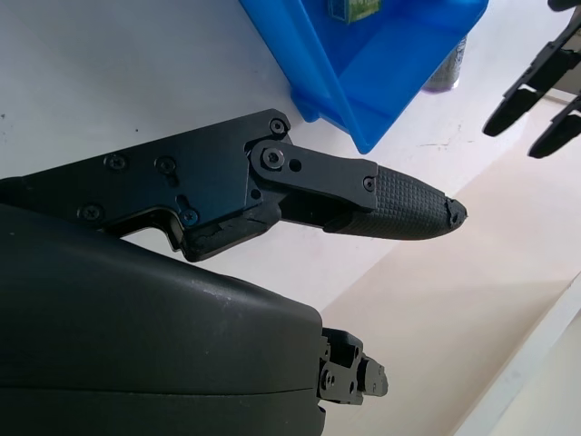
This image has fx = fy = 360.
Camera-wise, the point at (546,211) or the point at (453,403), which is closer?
The point at (453,403) sits closer.
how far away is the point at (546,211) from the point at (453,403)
I get 50.8cm.
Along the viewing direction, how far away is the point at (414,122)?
I'd say 45.1cm.
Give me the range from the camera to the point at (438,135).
Roughly 51.6cm from the viewpoint.
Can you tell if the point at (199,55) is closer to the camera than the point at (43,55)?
No.
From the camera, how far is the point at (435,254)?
87.9cm or so.
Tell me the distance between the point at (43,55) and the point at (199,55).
Just about 8.8cm.
